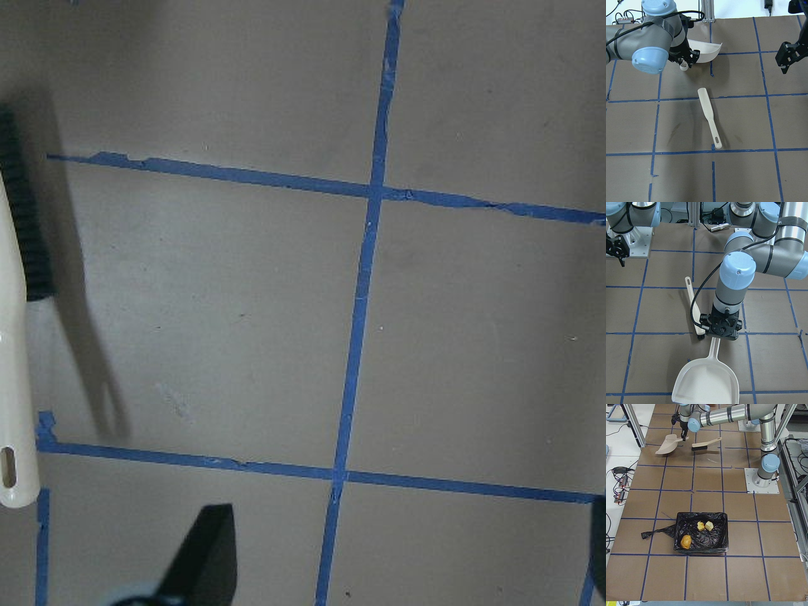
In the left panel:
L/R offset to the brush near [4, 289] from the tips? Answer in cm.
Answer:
left by 26.6 cm
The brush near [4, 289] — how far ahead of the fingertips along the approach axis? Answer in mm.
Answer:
256 mm
